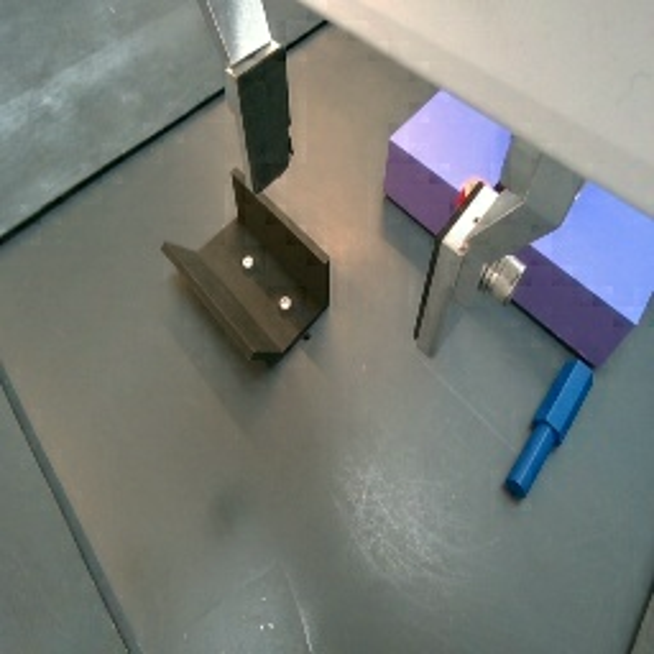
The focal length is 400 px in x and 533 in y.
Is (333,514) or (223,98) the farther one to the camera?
(223,98)

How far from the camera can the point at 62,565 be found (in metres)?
0.253

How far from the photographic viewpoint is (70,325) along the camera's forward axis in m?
0.349

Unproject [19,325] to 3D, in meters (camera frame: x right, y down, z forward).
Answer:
(-0.266, -0.001, 0.349)

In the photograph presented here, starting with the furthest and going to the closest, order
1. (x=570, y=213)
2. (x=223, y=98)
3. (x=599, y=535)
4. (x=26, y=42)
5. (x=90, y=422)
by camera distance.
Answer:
(x=223, y=98), (x=26, y=42), (x=570, y=213), (x=90, y=422), (x=599, y=535)

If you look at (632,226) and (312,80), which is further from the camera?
(312,80)

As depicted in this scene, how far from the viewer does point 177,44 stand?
0.464 m

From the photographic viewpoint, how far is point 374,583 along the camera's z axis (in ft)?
0.861

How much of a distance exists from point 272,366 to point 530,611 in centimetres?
22.3

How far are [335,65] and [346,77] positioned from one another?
26mm

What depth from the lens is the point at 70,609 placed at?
0.240 m

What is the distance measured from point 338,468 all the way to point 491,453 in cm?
11.7

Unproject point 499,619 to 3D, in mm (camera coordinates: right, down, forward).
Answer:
(115, 141, 253)

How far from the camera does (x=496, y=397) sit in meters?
0.320

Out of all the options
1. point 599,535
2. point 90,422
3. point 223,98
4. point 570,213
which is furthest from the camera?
point 223,98

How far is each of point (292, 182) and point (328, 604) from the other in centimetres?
30.5

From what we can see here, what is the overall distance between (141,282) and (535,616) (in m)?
0.368

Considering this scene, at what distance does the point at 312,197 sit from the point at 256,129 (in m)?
0.257

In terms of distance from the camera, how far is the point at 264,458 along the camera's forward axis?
0.980 feet

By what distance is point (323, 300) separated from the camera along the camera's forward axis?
0.346 metres

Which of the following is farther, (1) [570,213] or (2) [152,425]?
(1) [570,213]

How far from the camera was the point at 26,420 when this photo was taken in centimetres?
31.1

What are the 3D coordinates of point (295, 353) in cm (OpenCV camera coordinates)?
(-2.1, 1.7, 33.7)
